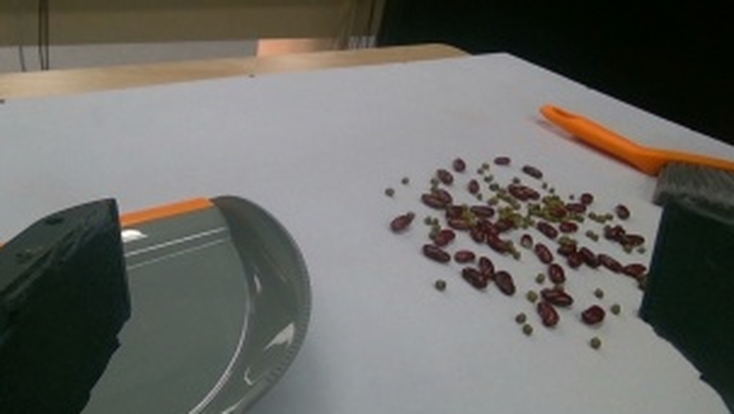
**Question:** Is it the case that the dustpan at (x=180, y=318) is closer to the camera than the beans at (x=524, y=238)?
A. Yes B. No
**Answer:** A. Yes

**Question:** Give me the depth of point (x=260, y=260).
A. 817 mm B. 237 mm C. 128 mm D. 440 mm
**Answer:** B. 237 mm

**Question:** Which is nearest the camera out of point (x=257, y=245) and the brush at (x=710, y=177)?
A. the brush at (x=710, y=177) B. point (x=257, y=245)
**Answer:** B. point (x=257, y=245)

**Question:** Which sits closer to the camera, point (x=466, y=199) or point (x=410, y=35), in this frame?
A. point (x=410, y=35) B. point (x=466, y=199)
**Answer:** B. point (x=466, y=199)

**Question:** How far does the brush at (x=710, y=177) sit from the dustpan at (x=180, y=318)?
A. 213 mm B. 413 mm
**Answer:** B. 413 mm

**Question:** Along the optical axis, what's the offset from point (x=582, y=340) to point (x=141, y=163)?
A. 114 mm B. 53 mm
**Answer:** B. 53 mm

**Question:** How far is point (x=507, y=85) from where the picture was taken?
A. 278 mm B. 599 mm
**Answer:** B. 599 mm

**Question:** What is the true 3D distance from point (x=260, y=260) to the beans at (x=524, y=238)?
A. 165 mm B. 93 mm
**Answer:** A. 165 mm

